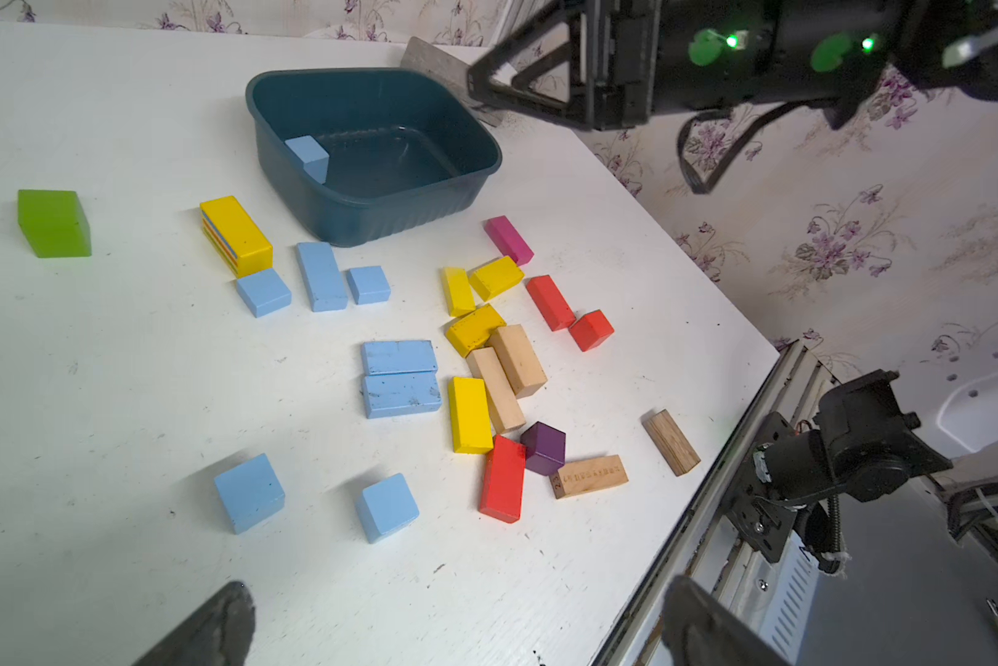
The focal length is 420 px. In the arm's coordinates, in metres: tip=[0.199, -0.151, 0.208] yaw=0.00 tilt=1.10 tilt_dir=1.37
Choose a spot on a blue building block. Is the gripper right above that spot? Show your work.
Blue building block: at (387, 510)
Going straight down, the gripper lands at: (341, 641)
Error right in the image ≈ 0.015 m
Error up in the image ≈ 0.067 m
Image right, in the arm's axes = (cos(yaw), sin(yaw)) = (cos(0.00), sin(0.00)) = (1.000, 0.000)
Image up, in the arm's axes = (-sin(yaw), cos(yaw)) = (0.000, 1.000)
Move = error right · image right + error up · image up = 0.015 · (1.000, 0.000) + 0.067 · (0.000, 1.000) = (0.015, 0.067) m
New position = tip + move = (0.199, -0.151) + (0.015, 0.067) = (0.214, -0.084) m
Distance to move = √(0.015² + 0.067²) = 0.069 m
Lined up (within 0.02 m)? 0.069 ≥ 0.02, so no
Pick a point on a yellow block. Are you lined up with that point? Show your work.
Yellow block: at (231, 229)
Going straight down, the gripper lands at: (341, 641)
Error right in the image ≈ -0.130 m
Error up in the image ≈ 0.254 m
Image right, in the arm's axes = (cos(yaw), sin(yaw)) = (cos(0.00), sin(0.00)) = (1.000, 0.000)
Image up, in the arm's axes = (-sin(yaw), cos(yaw)) = (0.000, 1.000)
Move = error right · image right + error up · image up = -0.130 · (1.000, 0.000) + 0.254 · (0.000, 1.000) = (-0.130, 0.254) m
New position = tip + move = (0.199, -0.151) + (-0.130, 0.254) = (0.069, 0.103) m
Distance to move = √((-0.130)² + 0.254²) = 0.285 m
Lined up (within 0.02 m)? 0.285 ≥ 0.02, so no
